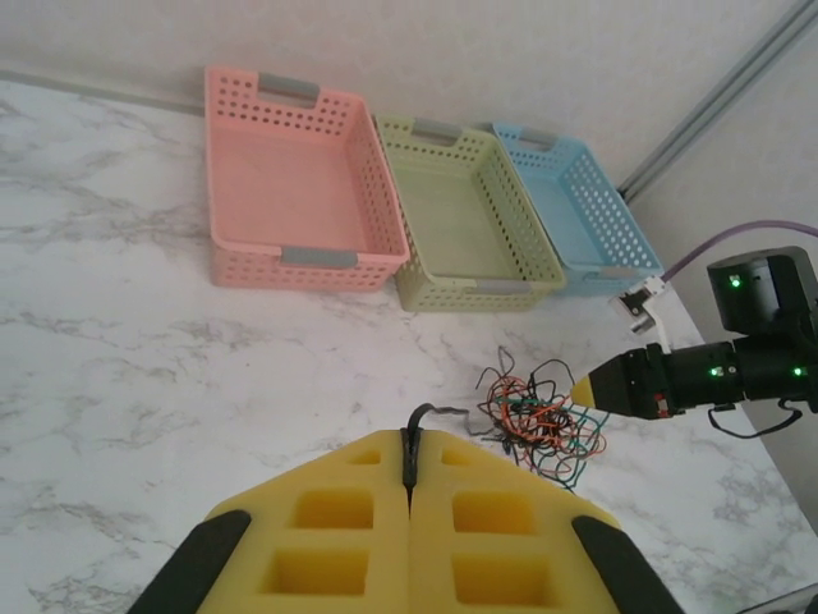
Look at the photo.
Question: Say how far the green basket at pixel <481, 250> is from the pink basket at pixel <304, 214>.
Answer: 262 millimeters

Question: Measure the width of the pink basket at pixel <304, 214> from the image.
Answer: 225 millimeters

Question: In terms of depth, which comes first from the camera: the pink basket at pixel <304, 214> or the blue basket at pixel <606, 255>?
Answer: the pink basket

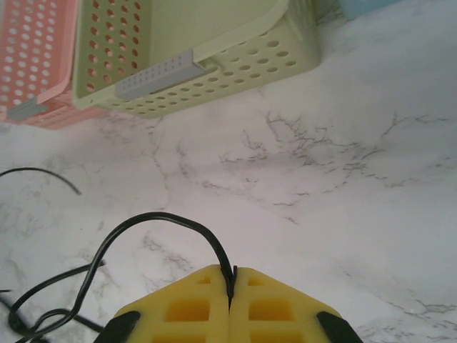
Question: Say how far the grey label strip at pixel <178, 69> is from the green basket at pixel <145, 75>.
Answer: 32 millimeters

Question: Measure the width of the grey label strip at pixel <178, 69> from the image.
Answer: 16 millimeters

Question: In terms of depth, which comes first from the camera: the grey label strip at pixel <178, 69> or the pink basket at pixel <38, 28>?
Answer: the grey label strip

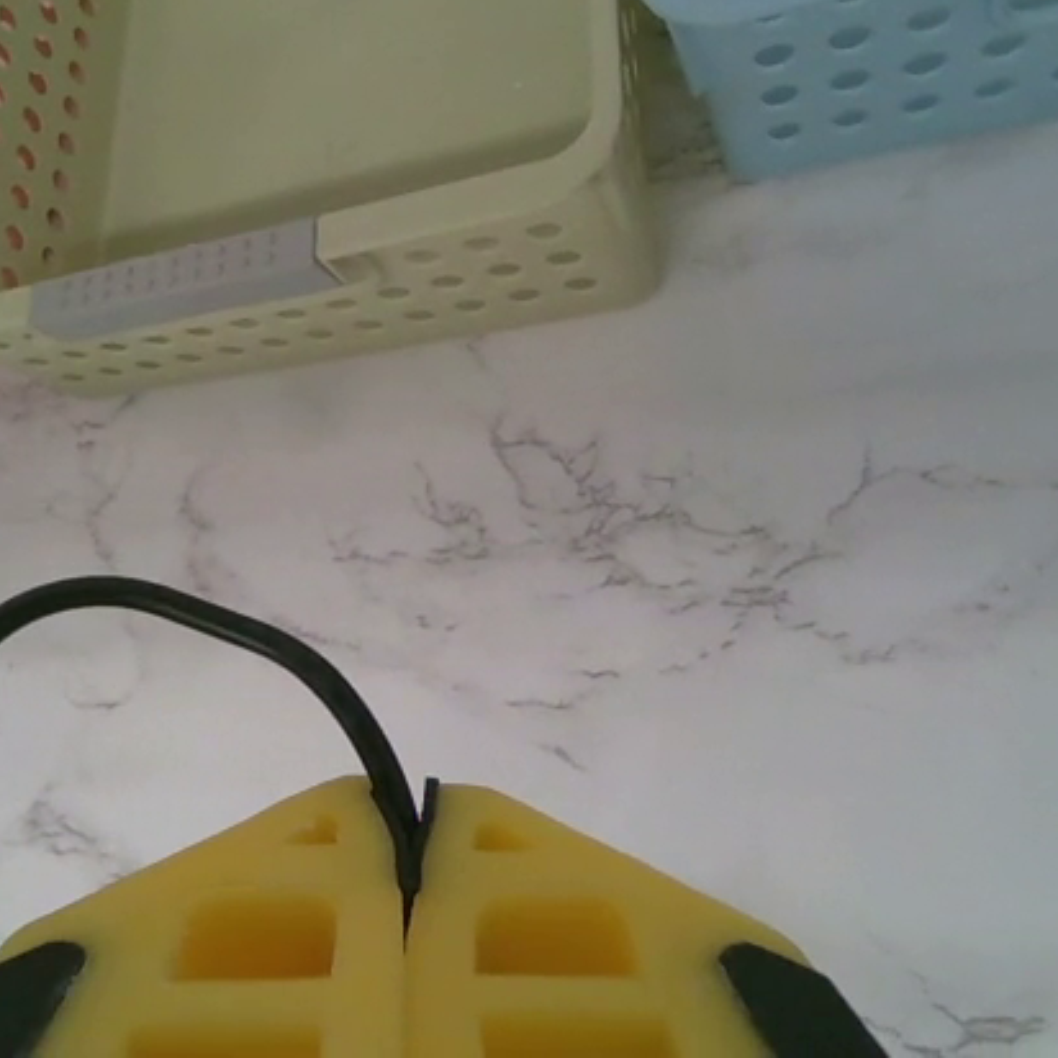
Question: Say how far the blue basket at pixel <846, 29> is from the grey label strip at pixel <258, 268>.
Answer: 128 millimeters

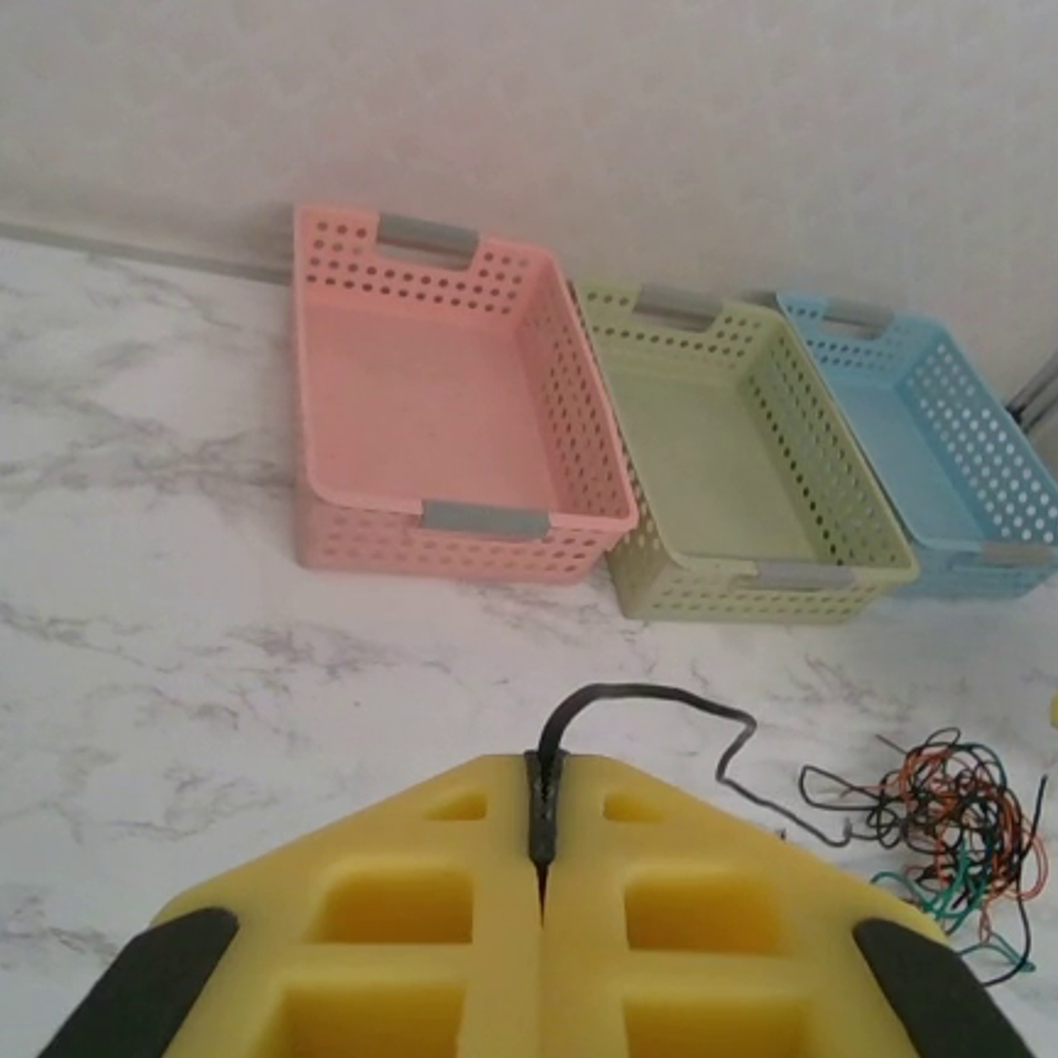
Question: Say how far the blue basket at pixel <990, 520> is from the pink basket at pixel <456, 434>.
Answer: 503 millimeters

